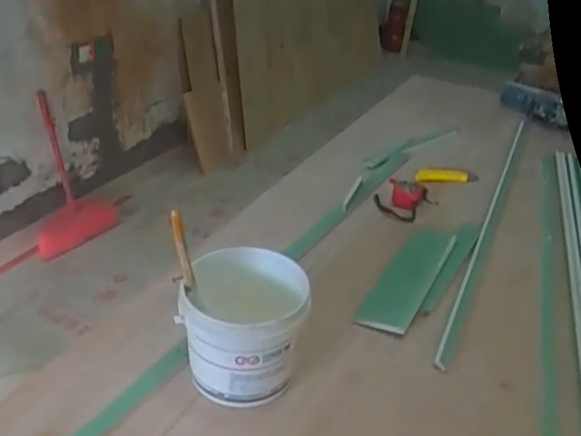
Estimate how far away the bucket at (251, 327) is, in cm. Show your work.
Edges: (242, 246), (242, 406)
True size ~ 20.6 cm
Size in the image = 406 - 246 = 160 px
Focal length ~ 600 px
Distance from the camera = focal length * true size / size in the image = 600 * 20.6 / 160 = 77.2 cm
